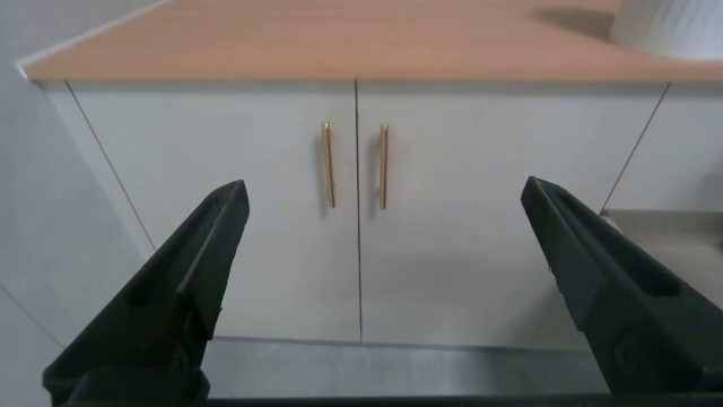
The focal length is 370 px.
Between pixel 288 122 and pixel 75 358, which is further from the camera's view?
pixel 288 122

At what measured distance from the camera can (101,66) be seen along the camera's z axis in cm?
48.5

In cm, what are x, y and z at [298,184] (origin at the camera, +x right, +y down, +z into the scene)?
(-9.9, -3.4, 60.9)

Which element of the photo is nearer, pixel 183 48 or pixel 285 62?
pixel 285 62

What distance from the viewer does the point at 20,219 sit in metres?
0.494

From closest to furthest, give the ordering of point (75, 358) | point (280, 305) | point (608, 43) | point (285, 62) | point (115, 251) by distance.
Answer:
point (75, 358) < point (285, 62) < point (608, 43) < point (115, 251) < point (280, 305)

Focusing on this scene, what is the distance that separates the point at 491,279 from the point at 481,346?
335 millimetres

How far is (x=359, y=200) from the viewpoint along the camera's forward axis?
0.630 metres

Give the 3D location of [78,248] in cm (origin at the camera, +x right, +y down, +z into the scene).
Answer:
(-44.8, 6.9, 58.8)

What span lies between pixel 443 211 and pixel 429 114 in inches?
7.46

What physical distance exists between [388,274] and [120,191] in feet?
1.673

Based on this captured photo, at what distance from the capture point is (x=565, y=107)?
0.505 meters

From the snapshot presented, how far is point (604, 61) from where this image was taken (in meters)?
0.477

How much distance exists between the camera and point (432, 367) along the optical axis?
3.167 ft

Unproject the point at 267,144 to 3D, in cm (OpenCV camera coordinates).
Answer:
(-13.9, -9.2, 55.8)

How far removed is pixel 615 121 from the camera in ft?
1.694

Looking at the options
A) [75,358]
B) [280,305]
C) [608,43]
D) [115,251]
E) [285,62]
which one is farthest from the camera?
[280,305]

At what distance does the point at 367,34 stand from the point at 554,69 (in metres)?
0.282

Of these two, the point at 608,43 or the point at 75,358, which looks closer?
the point at 75,358

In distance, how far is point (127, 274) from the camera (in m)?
0.697

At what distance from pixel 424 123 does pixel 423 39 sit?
13.9 centimetres

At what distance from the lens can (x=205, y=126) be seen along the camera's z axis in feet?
1.770

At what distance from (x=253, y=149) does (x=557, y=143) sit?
0.452m
